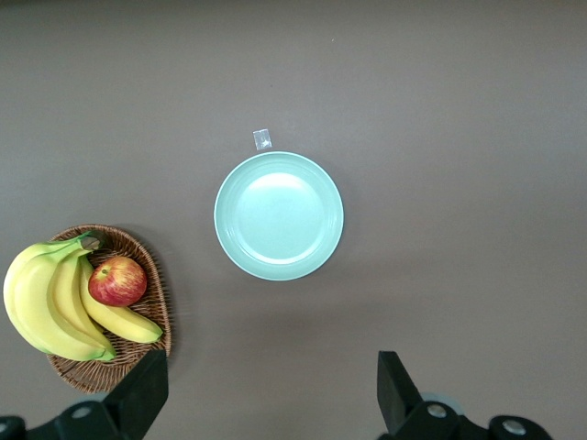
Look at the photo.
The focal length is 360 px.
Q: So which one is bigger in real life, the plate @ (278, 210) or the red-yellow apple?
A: plate
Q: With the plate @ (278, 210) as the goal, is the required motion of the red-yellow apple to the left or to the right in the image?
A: right
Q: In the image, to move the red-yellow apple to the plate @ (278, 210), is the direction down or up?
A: up
